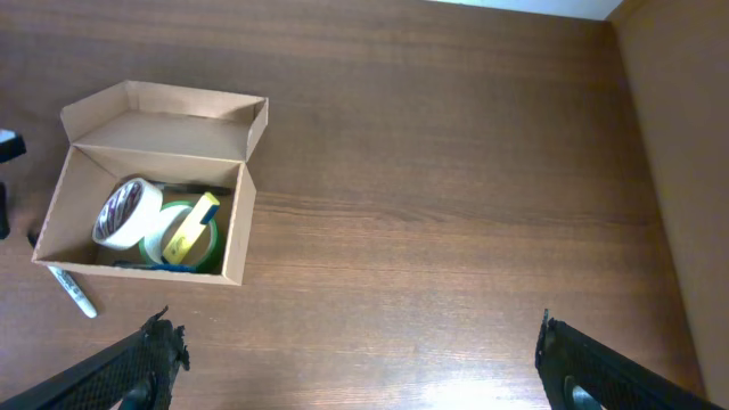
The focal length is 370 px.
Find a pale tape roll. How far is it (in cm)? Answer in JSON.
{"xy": [130, 211], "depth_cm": 43.3}
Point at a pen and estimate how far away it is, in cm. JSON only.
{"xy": [70, 288], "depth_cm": 44.6}
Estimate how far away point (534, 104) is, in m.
0.640
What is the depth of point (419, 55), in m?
0.637
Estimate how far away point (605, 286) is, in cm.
55.4
